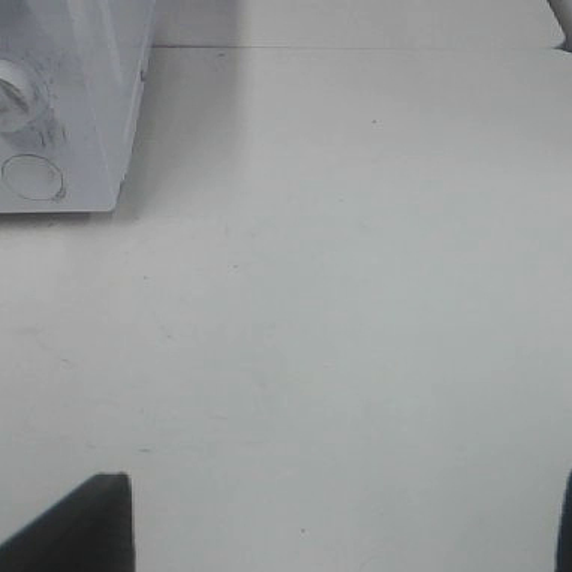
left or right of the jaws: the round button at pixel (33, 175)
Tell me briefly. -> The round button at pixel (33, 175)? left.
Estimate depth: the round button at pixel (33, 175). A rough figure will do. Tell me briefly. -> 48 cm, roughly.
